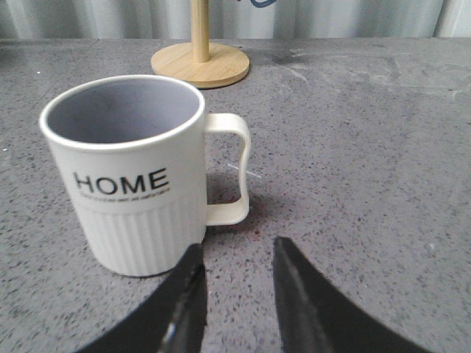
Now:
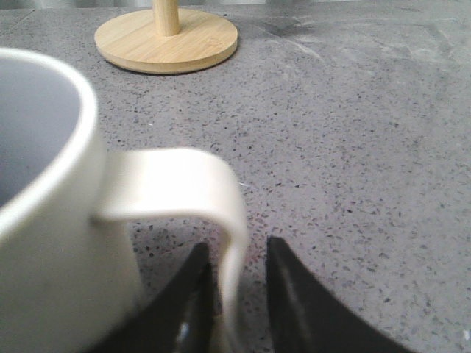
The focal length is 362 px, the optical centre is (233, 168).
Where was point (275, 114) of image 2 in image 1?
[272, 115]
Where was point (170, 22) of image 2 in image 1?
[203, 52]
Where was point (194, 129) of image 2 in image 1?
hidden
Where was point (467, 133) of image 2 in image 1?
[391, 129]
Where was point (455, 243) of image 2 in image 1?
[364, 182]
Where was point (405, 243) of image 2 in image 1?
[337, 181]
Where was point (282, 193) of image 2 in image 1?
[273, 157]
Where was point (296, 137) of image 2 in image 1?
[284, 128]
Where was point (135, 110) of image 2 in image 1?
hidden
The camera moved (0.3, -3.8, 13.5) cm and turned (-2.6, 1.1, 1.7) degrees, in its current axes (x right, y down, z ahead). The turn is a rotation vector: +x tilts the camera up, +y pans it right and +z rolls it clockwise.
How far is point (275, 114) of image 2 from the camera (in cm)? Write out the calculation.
Match in image 1: (272, 115)
Lens distortion: small
With the camera's turn undone = (272, 115) rotated by (2.6, -1.1, -1.7) degrees = (263, 97)
Parallax in y = 97 - 114 = -17 px
Pixels from centre = 97 - 168 = -71 px
Depth = (focal length * move down - pixels from centre * move ahead) / parallax = (362 * (-3.8) - (-71) * 13.5) / (-17) = (-1375.6 - (-958.5)) / (-17) = -417.1 / (-17) = 24.5 cm
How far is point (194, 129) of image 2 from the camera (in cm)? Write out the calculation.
Match in image 1: hidden, so can't triangulate
Estimated depth: about 23.1 cm
